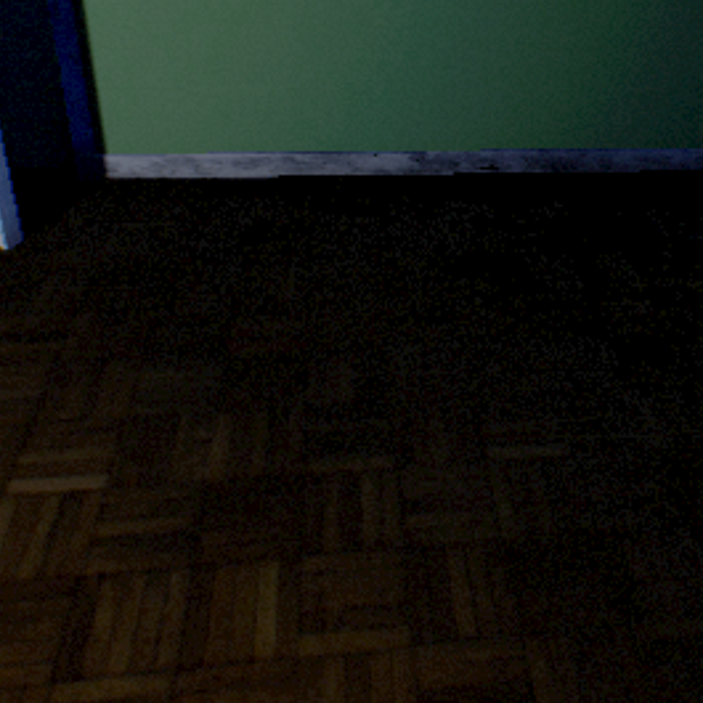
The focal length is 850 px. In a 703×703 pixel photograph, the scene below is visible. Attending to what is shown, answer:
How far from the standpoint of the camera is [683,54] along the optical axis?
11.0 feet

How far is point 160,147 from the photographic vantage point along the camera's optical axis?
3.60 metres

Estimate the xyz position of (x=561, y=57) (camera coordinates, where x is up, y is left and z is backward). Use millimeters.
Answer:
(1240, -883, -3344)

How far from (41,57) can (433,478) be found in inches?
140

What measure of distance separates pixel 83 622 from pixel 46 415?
69 centimetres

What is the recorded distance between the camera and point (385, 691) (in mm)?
2019

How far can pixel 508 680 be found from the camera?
202 centimetres

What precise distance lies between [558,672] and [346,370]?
3.57ft

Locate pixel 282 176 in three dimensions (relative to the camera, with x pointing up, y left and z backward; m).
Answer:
(0.77, 0.29, -3.69)

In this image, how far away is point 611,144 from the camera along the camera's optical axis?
3625mm

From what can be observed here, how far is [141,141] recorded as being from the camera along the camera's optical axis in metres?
3.58

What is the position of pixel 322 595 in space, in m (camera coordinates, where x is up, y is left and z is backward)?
(-0.54, 0.05, -2.19)

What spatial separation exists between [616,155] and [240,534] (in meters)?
2.36

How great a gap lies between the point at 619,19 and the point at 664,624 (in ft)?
7.64

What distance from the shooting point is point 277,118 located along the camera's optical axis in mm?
3518

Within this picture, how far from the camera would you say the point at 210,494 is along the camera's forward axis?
95.5 inches

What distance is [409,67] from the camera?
3.37 m

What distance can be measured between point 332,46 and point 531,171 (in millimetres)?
1064
